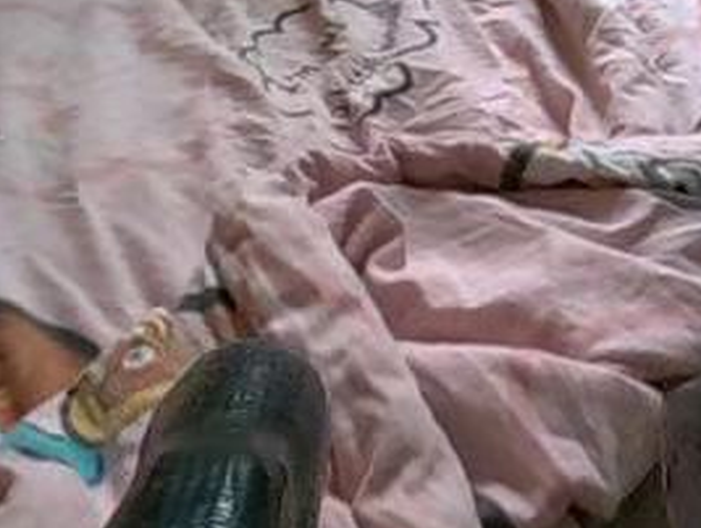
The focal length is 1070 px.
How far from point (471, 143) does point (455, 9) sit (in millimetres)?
219

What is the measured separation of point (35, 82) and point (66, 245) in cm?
14.8

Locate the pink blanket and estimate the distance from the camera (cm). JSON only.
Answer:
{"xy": [101, 38], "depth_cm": 66.8}

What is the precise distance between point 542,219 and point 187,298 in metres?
0.16

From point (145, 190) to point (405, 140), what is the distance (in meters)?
0.14

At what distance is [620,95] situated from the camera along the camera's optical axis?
1.954 ft

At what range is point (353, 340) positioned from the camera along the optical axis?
39.0 cm

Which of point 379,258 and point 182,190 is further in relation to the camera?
point 182,190

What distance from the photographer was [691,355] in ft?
1.38

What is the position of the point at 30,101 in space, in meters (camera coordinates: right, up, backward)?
(-0.178, 0.090, -0.612)

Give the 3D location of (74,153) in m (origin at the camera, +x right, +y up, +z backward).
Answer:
(-0.145, 0.057, -0.576)

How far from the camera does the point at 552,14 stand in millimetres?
684

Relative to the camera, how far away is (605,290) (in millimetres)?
431

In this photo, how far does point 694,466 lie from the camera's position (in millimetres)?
91

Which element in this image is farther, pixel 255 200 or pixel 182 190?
pixel 182 190

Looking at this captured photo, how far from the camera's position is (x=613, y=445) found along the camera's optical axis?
1.267ft

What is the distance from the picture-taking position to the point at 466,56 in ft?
2.10

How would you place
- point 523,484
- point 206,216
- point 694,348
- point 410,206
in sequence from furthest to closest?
point 206,216 > point 410,206 > point 694,348 > point 523,484
